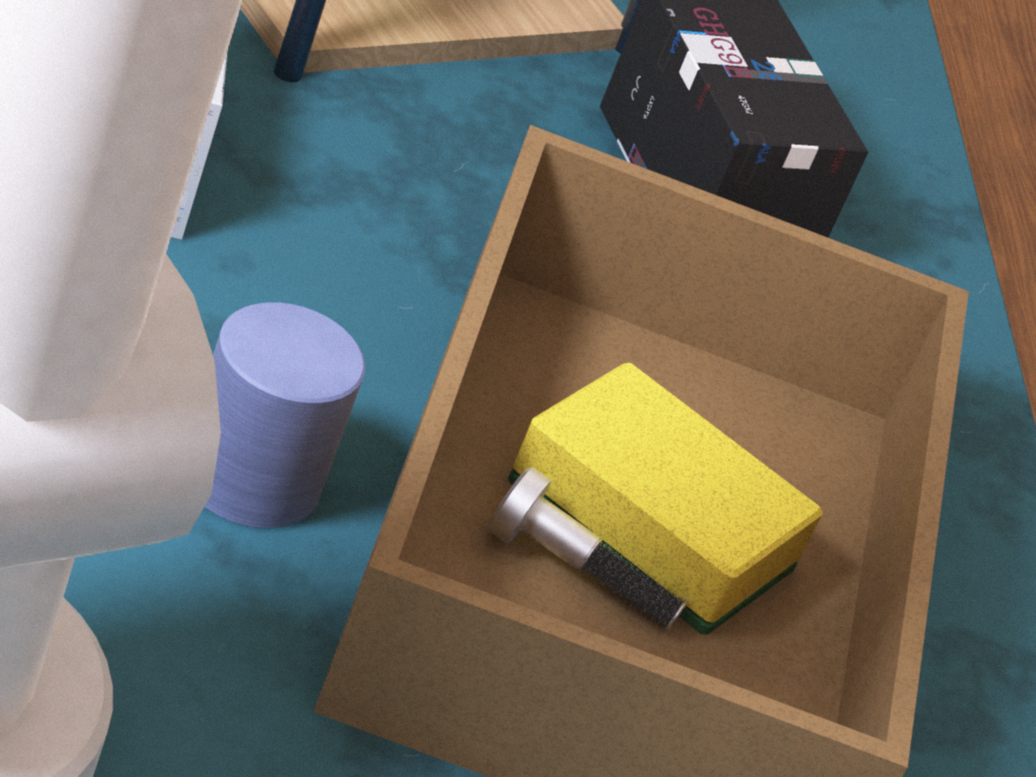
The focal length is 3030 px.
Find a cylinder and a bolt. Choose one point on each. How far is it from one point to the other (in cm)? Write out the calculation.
Cylinder: at (280, 411), depth: about 111.9 cm
Bolt: at (578, 546), depth: about 117.4 cm
Difference across the image: about 12.3 cm
Depth difference = 117.4 - 111.9 = 5.5 cm
Distance = sqrt(difference across the image^2 + depth difference^2) = sqrt(12.3^2 + 5.5^2) = 13.5 cm
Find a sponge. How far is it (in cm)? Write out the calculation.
Location: (669, 494)
Edge pixels: (552, 406), (776, 583)
Apparent size = sqrt((776 - 552)^2 + (583 - 406)^2) = 285 px
Actual size: about 11.4 cm
Distance = focal length * actual size / apparent size = 3030 * 11.4 / 285 = 121.2 cm
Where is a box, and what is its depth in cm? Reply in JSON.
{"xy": [734, 109], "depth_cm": 134.6}
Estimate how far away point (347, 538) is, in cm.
116.9
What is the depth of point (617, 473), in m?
1.19
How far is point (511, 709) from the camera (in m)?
1.07
